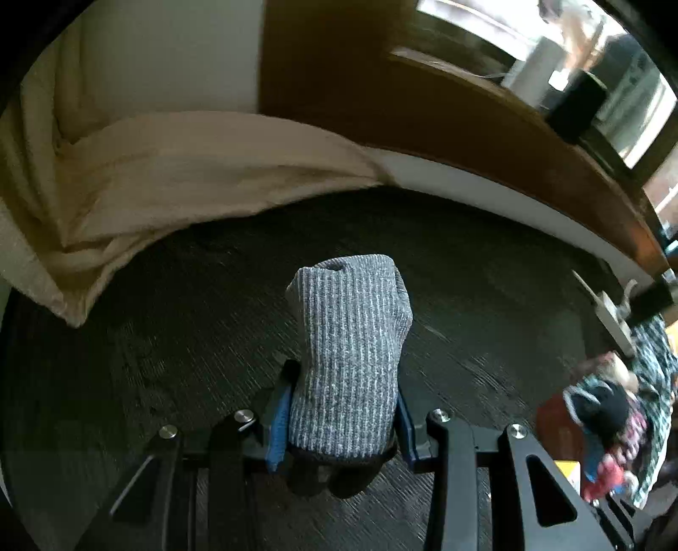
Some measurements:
Of the brown wooden wall panel at (423, 110) and the point at (478, 149), which has the smaller depth?
A) the point at (478, 149)
B) the brown wooden wall panel at (423, 110)
Answer:
B) the brown wooden wall panel at (423, 110)
how far away is the point at (381, 270) from the camera in this shot
A) 8.9 inches
B) 4.2 inches
Answer:
B) 4.2 inches
Looking at this photo, what's the depth of the point at (252, 187)?
A) 8.3 inches
B) 4.2 inches
Answer:
A) 8.3 inches
In terms of depth, which comes first from the camera: the cream curtain at (169, 170) or the white skirting board at (508, 191)?
A) the white skirting board
B) the cream curtain
Answer:
B) the cream curtain
closer one? the point at (379, 89) / the grey ribbed sock at (351, 339)
A) the grey ribbed sock at (351, 339)
B) the point at (379, 89)
Answer:
A) the grey ribbed sock at (351, 339)
Give me the range from the camera to the point at (418, 244).
A) 10.0 inches
B) 7.1 inches
Answer:
A) 10.0 inches
